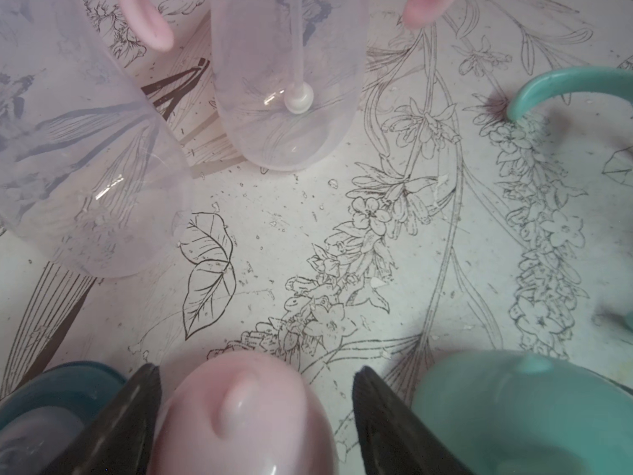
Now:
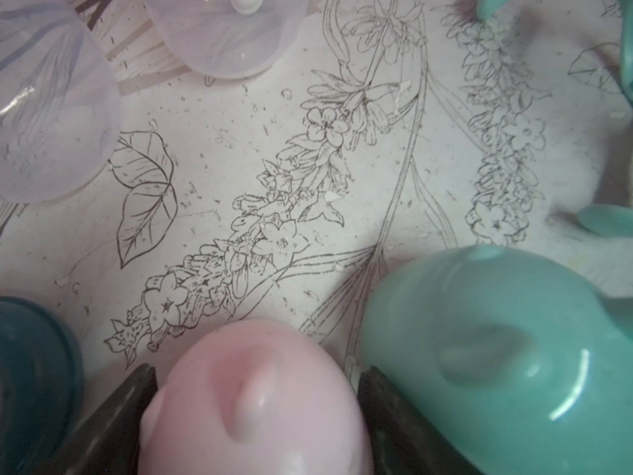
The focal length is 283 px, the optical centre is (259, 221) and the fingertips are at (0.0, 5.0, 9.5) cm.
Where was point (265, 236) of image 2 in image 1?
[315, 317]
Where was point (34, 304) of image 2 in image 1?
[113, 371]
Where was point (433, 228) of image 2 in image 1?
[476, 321]
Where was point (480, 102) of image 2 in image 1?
[516, 198]
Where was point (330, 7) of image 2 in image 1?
[370, 106]
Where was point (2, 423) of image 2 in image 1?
out of view
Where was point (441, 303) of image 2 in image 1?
[493, 413]
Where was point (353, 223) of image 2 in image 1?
[398, 310]
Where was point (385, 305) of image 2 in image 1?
[434, 399]
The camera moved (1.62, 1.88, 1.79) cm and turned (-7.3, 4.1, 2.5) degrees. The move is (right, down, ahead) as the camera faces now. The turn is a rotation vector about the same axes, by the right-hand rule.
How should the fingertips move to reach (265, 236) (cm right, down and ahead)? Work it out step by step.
In image 1: (315, 317)
Lens distortion: small, but non-square pixels can throw off triangulation
Estimated depth ~ 12.7 cm
Right of the camera = (x - centre x) * depth / focal length = (265 - 259) * 12.7 / 283 = 0.3 cm
Down from the camera = (y - centre y) * depth / focal length = (236 - 221) * 12.7 / 283 = 0.7 cm
Offset = (right, down, depth) - fingertips = (0.3, 0.7, 12.7) - (0.0, 5.0, 9.5) = (0.3, -4.3, 3.2) cm
Between the fingers? no
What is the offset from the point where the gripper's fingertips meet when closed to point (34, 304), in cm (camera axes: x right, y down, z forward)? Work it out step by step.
In image 1: (113, 371)
Lens distortion: small
Corrected for the turn = (113, 371) rotated by (7.3, -4.1, -2.5) degrees = (102, 339)
Parallax in x = 102 - 34 = 68 px
Pixels from centre = 102 - 259 = -157 px
Depth = (focal length * move right - pixels from centre * move ahead) / parallax = (283 * 1.62 - (-157) * 1.79) / 68 = (458.46 - (-281.03)) / 68 = 739.49 / 68 = 10.9 cm
Right of the camera ~ -8.7 cm
Down from the camera ~ 3.0 cm
Offset = (right, down, depth) - fingertips = (-8.7, 3.0, 10.9) - (0.0, 5.0, 9.5) = (-8.7, -2.0, 1.4) cm
Between the fingers? no
